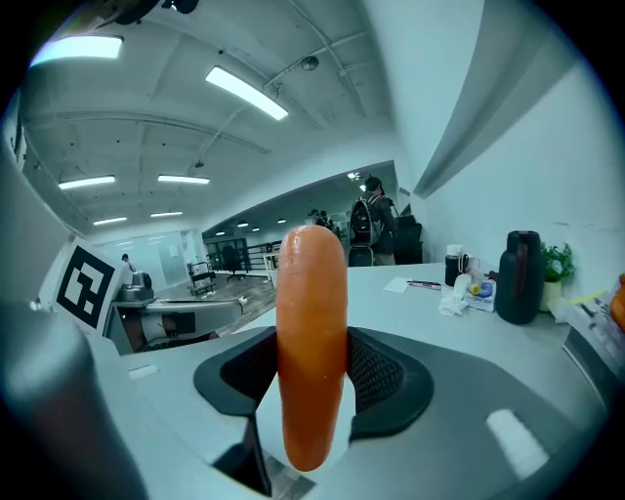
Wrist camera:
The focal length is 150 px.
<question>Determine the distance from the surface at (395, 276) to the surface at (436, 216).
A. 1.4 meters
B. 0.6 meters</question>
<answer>A</answer>
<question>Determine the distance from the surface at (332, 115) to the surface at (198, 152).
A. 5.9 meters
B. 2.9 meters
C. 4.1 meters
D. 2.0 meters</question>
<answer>B</answer>
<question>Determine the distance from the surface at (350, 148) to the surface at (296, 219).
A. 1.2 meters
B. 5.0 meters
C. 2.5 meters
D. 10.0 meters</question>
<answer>C</answer>
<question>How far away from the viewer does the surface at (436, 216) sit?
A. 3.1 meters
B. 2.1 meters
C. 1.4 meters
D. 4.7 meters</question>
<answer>C</answer>
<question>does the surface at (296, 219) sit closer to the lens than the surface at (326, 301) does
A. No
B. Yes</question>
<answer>A</answer>
